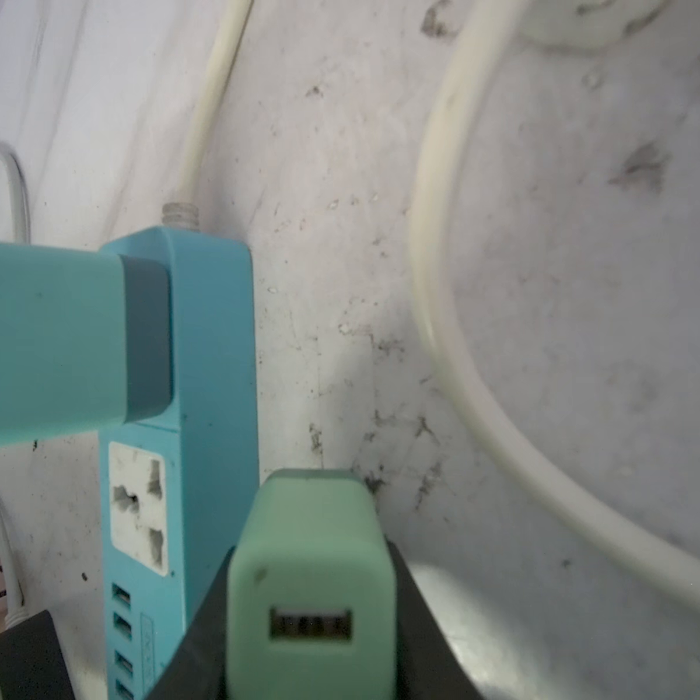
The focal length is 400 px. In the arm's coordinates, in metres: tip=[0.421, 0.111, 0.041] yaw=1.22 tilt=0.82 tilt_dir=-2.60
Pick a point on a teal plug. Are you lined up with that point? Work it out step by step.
Teal plug: pixel (52, 322)
Where the gripper would land if lowered straight down: (355, 528)
Offset right in the picture ≈ -0.040 m
Offset up in the picture ≈ 0.054 m
Picture right, in the arm's axes = (cos(yaw), sin(yaw)) = (cos(1.22), sin(1.22)) = (0.344, 0.939)
Picture up, in the arm's axes = (-sin(yaw), cos(yaw)) = (-0.939, 0.344)
Move = offset right × picture right + offset up × picture up = -0.040 × (0.344, 0.939) + 0.054 × (-0.939, 0.344) = (-0.064, -0.019) m
Goal = tip + move = (0.421, 0.111) + (-0.064, -0.019) = (0.357, 0.092) m
Distance to move = √((-0.064)² + (-0.019)²) = 0.067 m
Lined up (within 0.02 m)? 0.067 ≥ 0.02, so no
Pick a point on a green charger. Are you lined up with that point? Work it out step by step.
Green charger: pixel (312, 574)
Where the gripper would land if lowered straight down: (355, 528)
Offset right in the picture ≈ 0.024 m, ignoring height (the point only appears left of the landing spot because of the viewpoint)
Offset up in the picture ≈ 0.017 m, ignoring height (the point only appears below the landing spot because of the viewpoint)
Picture right, in the arm's axes = (cos(yaw), sin(yaw)) = (cos(1.22), sin(1.22)) = (0.344, 0.939)
Picture up, in the arm's axes = (-sin(yaw), cos(yaw)) = (-0.939, 0.344)
Move = offset right × picture right + offset up × picture up = 0.024 × (0.344, 0.939) + 0.017 × (-0.939, 0.344) = (-0.008, 0.028) m
Goal = tip + move = (0.421, 0.111) + (-0.008, 0.028) = (0.413, 0.139) m
Distance to move = √((-0.008)² + 0.028²) = 0.029 m
Lined up (within 0.02 m)? 0.029 ≥ 0.02, so no
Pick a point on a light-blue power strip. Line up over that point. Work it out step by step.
Light-blue power strip: pixel (180, 468)
Where the gripper would land if lowered straight down: (355, 528)
Offset right in the picture ≈ -0.038 m
Offset up in the picture ≈ 0.016 m
Picture right, in the arm's axes = (cos(yaw), sin(yaw)) = (cos(1.22), sin(1.22)) = (0.344, 0.939)
Picture up, in the arm's axes = (-sin(yaw), cos(yaw)) = (-0.939, 0.344)
Move = offset right × picture right + offset up × picture up = -0.038 × (0.344, 0.939) + 0.016 × (-0.939, 0.344) = (-0.028, -0.030) m
Goal = tip + move = (0.421, 0.111) + (-0.028, -0.030) = (0.393, 0.081) m
Distance to move = √((-0.028)² + (-0.030)²) = 0.041 m
Lined up already (within 0.02 m)? 0.041 ≥ 0.02, so no
